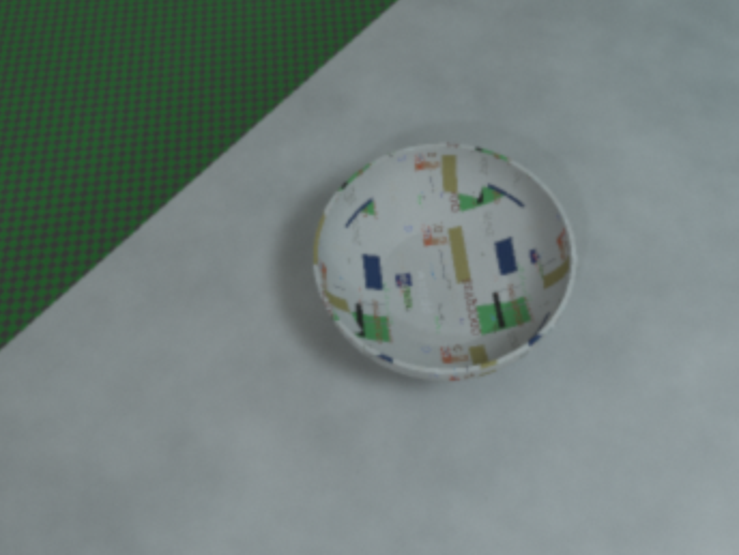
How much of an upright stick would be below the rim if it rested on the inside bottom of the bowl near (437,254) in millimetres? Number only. 47
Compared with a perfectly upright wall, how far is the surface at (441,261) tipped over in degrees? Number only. 90
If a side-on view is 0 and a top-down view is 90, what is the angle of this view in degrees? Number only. 62
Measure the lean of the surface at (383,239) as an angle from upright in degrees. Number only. 60
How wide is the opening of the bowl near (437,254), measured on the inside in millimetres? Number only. 152
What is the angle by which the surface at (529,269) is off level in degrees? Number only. 35
